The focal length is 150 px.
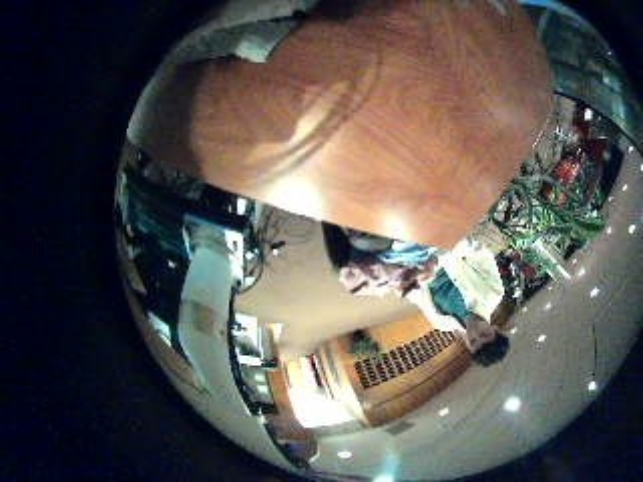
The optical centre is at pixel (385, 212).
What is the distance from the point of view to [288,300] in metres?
1.511

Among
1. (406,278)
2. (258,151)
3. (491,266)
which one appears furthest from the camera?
(491,266)

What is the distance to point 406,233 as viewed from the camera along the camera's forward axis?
0.270 meters

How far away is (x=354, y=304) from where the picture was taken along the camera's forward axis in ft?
7.310

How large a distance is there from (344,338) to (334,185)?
15.354 feet

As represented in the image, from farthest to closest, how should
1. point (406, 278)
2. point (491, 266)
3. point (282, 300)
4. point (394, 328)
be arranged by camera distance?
point (394, 328), point (282, 300), point (491, 266), point (406, 278)

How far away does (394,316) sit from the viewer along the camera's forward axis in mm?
3696

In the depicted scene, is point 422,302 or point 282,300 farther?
point 282,300

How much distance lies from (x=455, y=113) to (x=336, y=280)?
72.36 inches

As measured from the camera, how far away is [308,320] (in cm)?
204.8

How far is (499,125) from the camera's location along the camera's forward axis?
197 mm

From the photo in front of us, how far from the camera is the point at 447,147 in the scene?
0.618 feet

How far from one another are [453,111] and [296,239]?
126.7 cm

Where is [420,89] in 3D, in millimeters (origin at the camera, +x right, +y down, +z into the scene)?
(37, -130, 129)

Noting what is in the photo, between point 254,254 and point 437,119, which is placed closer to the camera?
point 437,119

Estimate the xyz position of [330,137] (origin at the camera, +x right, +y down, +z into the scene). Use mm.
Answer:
(-53, -71, 130)

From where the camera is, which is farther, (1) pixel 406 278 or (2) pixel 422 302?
(2) pixel 422 302

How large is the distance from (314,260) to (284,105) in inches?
56.33

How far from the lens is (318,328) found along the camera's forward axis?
2428mm

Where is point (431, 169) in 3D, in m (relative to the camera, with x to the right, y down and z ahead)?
(0.063, -0.059, 0.201)

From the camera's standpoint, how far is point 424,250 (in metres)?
0.545

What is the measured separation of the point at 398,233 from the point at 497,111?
0.881 ft

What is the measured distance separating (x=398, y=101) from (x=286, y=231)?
1180mm
